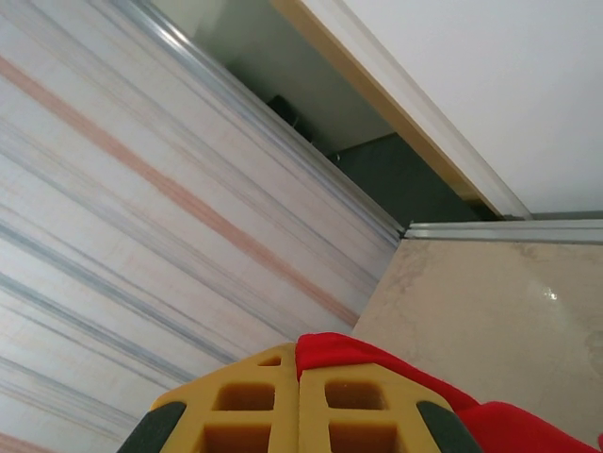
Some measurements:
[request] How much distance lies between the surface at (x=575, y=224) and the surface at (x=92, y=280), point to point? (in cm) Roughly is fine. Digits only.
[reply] 84
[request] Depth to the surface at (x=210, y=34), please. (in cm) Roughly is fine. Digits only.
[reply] 338
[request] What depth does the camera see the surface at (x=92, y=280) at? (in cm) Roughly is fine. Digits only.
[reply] 69
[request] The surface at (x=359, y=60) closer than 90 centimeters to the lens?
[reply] yes
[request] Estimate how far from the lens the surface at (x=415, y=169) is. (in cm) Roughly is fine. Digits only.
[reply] 264
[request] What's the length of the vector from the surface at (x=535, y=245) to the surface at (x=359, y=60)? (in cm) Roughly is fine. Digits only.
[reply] 43
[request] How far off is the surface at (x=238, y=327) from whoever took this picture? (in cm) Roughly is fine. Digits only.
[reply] 81
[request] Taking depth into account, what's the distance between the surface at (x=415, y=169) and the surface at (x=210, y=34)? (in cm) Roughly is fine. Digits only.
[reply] 225
